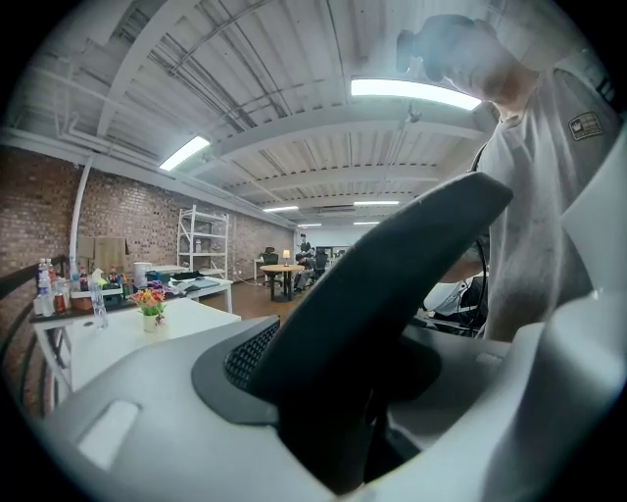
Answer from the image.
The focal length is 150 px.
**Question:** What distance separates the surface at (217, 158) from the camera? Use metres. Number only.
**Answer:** 1.97

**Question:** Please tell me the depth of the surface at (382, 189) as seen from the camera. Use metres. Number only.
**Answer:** 4.08

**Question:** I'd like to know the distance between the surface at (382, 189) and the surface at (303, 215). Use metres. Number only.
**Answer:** 2.64

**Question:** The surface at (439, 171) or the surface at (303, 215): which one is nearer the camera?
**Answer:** surface at (439, 171)

